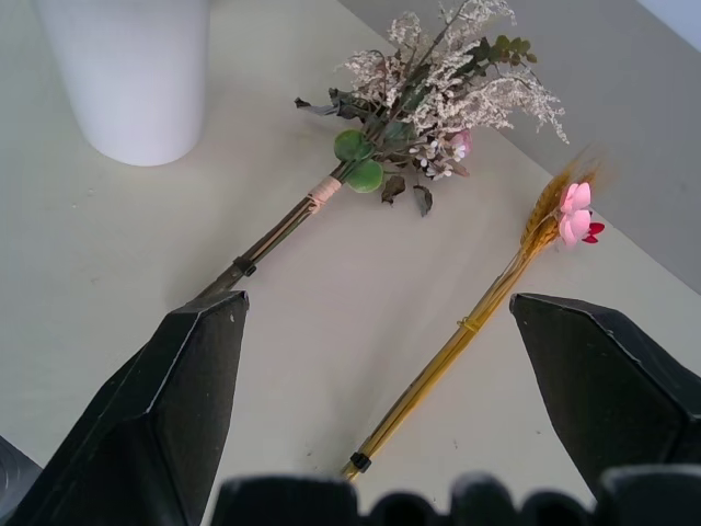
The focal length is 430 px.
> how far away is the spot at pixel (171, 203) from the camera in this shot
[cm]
approximately 27.4cm
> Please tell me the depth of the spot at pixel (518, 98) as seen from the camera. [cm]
approximately 31.7cm
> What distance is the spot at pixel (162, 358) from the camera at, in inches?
approximately 2.6in
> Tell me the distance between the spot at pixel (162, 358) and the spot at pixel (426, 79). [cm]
approximately 28.8cm
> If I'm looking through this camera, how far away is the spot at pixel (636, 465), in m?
approximately 0.065m
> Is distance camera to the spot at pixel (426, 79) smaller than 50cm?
yes
